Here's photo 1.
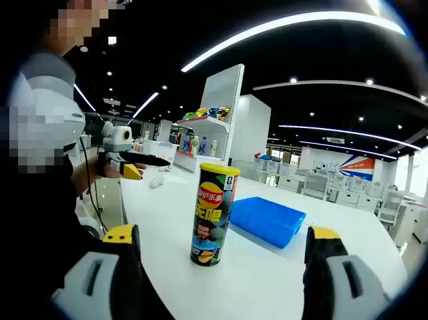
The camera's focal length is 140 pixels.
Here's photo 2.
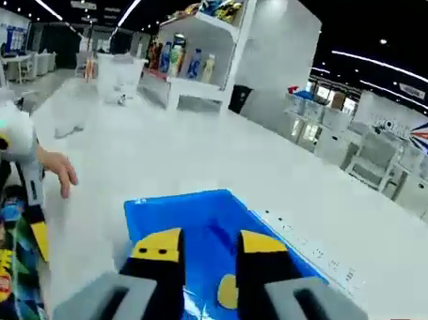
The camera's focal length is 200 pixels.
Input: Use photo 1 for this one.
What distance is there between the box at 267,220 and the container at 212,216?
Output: approx. 8.3 in
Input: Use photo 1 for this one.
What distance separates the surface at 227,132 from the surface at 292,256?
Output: approx. 52.1 in
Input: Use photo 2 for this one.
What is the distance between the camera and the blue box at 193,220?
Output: approx. 12.4 in
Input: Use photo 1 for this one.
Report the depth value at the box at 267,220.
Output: approx. 13.9 in
